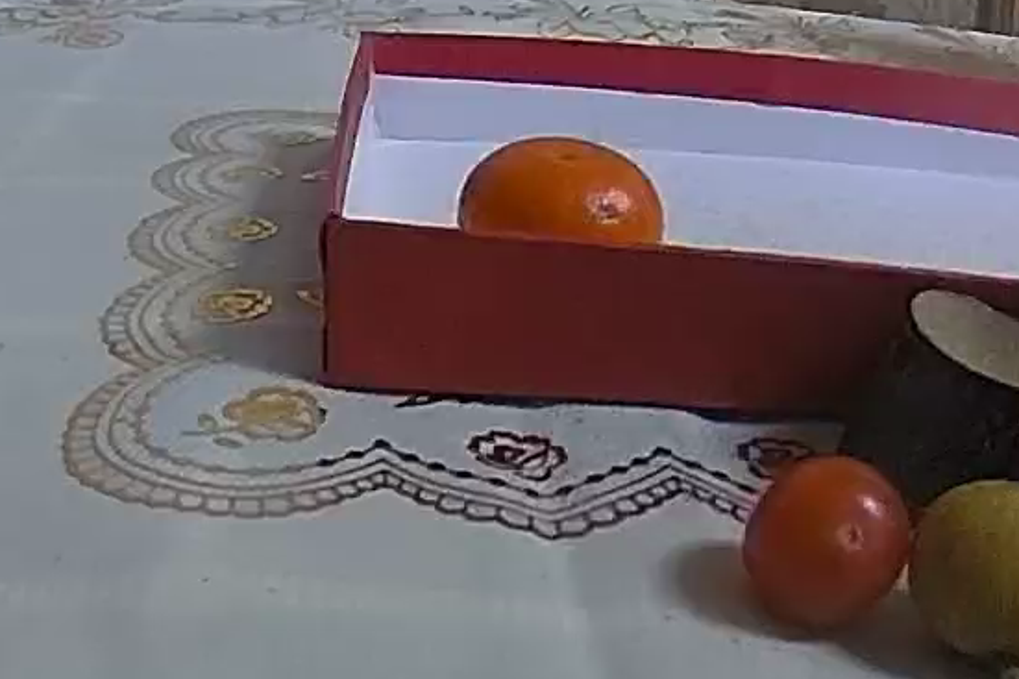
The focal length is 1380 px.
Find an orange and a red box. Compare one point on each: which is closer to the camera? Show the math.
Orange: pixel (546, 184), depth ≈ 28.5 cm
Red box: pixel (916, 167), depth ≈ 40.2 cm
Depths: 28.5 < 40.2
Closer to the camera: orange
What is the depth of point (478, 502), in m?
0.230
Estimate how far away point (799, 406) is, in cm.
25.5
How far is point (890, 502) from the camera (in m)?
0.191
